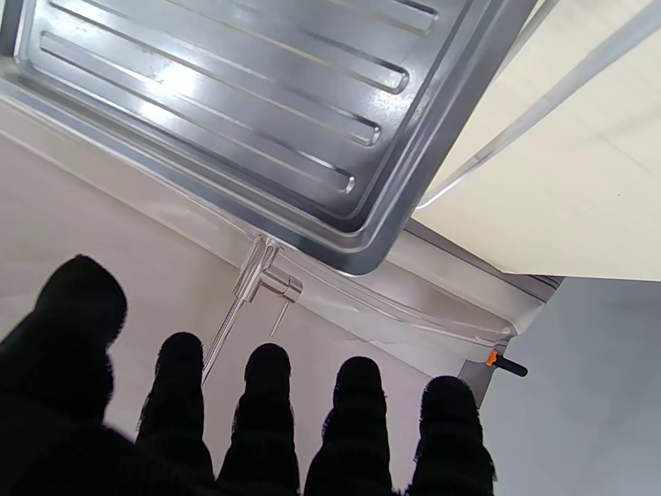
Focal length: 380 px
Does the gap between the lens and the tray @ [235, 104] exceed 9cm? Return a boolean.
True

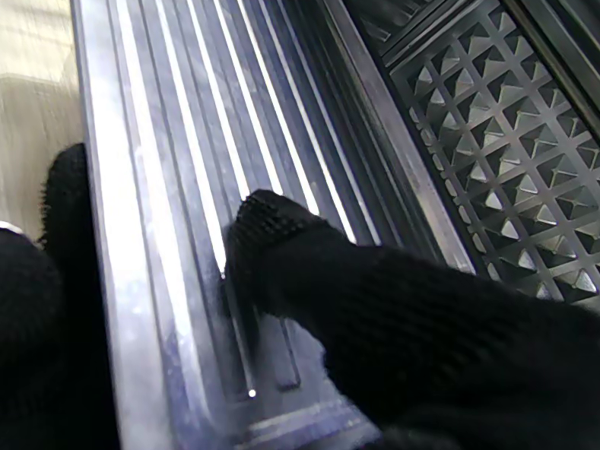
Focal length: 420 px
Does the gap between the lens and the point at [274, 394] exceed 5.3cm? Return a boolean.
True

